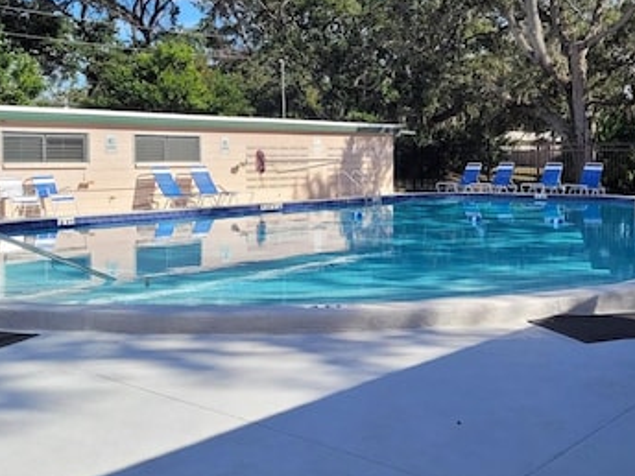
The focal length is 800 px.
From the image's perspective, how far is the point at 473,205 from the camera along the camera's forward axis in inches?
726

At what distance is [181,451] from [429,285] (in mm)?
5885

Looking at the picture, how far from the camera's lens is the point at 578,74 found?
19.9 metres

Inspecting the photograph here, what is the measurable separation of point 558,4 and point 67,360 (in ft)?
60.4

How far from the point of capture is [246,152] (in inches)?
725

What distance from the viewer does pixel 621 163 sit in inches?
862

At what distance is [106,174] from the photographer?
16.0m

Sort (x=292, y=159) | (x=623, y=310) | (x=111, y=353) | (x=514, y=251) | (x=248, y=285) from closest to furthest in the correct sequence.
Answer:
(x=111, y=353) < (x=623, y=310) < (x=248, y=285) < (x=514, y=251) < (x=292, y=159)

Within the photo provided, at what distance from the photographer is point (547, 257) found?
10526 mm

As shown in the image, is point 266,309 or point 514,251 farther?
point 514,251

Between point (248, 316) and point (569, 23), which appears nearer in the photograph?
point (248, 316)

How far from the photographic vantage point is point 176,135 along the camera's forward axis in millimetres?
17095

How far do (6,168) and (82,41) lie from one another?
1723 cm

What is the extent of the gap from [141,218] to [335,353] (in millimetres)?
11363

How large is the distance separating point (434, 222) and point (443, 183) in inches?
295

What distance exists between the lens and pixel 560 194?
758 inches

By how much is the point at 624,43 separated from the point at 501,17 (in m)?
3.65

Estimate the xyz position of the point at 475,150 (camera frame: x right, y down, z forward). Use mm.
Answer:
(4931, -2732, 24646)

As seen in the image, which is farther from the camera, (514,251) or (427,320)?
(514,251)

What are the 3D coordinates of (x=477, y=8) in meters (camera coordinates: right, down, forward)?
(4.34, -6.25, 21.28)

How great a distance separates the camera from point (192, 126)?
1719 cm

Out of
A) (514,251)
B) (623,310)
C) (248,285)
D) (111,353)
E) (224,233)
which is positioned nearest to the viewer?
(111,353)

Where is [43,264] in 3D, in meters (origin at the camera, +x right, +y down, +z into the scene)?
(-3.36, 0.32, 10.31)
